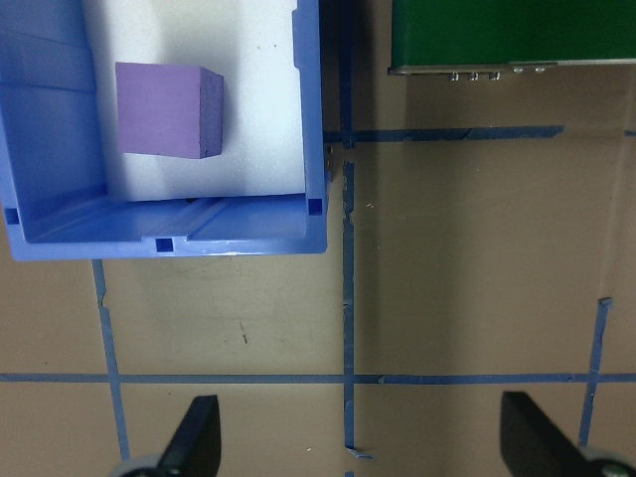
what is distance of the purple block at (164, 109) to the camera
Give it in cm. Leave out the unit.
Answer: 31.2
Less than 20 cm between the lens and the spot at pixel (502, 75)? Yes or no?
Answer: No
Need to know the nearer one: the spot at pixel (53, 355) or the spot at pixel (472, 40).
Answer: spot at pixel (472, 40)
I'm trying to tell which is farther from the camera, the spot at pixel (143, 236) or the spot at pixel (380, 328).
Answer: spot at pixel (380, 328)
Camera distance of the spot at pixel (509, 293)? Give it in cm. Leave out the unit.
Answer: 42.5
Give an estimate of the distance between the spot at pixel (143, 236) and the purple block at (164, 109). Give it in cm. Leave out the unit.
Answer: 8.9
